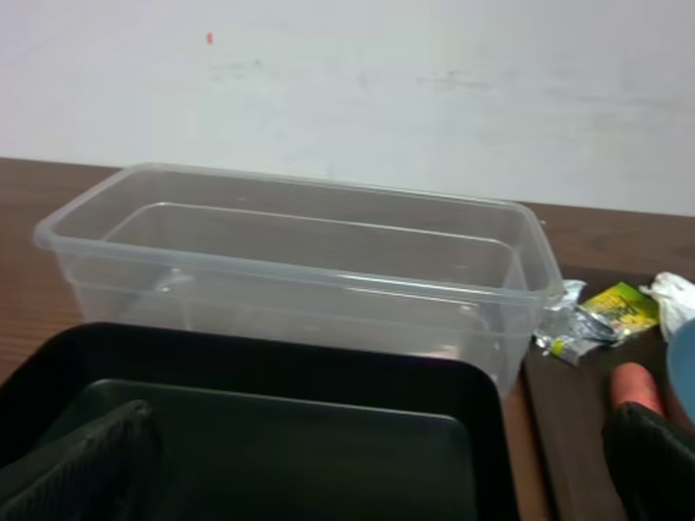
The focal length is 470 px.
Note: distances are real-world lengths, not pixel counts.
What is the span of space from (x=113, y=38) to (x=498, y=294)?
53.5 centimetres

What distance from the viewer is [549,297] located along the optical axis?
25.5 cm

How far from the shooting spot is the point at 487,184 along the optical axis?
600 mm

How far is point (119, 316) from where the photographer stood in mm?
313

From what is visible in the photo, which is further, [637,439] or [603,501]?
[603,501]

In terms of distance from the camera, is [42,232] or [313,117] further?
[313,117]

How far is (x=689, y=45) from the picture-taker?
1.617 feet

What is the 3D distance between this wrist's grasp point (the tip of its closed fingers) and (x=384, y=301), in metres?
0.176

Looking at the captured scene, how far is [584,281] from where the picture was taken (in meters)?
0.433

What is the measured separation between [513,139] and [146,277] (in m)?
0.456

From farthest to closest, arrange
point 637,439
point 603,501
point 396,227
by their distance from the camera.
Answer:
point 396,227
point 603,501
point 637,439

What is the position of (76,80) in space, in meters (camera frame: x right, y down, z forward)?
(-0.322, -0.215, 0.585)

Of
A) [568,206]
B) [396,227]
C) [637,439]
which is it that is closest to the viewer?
[637,439]

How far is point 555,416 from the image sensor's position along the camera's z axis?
30.1cm

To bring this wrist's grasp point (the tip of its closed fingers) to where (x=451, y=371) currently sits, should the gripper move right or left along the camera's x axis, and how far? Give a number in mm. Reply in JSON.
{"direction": "right", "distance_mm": 56}

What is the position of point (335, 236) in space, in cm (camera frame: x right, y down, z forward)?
(-0.9, -2.0, 39.0)

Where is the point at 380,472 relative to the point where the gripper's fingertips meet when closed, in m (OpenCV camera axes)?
(0.012, 0.086, 0.170)

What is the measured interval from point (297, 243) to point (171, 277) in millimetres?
132

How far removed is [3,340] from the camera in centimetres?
35.4

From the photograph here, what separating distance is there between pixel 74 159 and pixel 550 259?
0.610 m

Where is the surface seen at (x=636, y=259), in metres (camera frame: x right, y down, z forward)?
(0.314, -0.001, 0.485)

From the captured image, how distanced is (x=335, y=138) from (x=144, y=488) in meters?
0.533

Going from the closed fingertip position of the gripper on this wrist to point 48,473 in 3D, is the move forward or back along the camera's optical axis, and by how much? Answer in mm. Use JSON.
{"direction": "back", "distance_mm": 26}

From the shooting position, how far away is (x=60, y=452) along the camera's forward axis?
0.240ft

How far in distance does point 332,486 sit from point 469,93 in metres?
0.457

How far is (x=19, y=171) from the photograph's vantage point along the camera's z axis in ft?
2.012

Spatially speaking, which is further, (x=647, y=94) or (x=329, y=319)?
(x=647, y=94)
